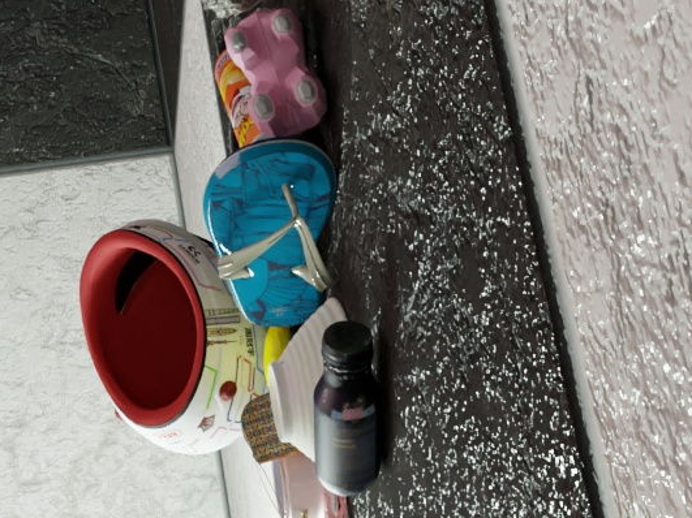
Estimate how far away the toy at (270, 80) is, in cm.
104.2
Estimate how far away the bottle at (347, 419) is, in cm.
96.8
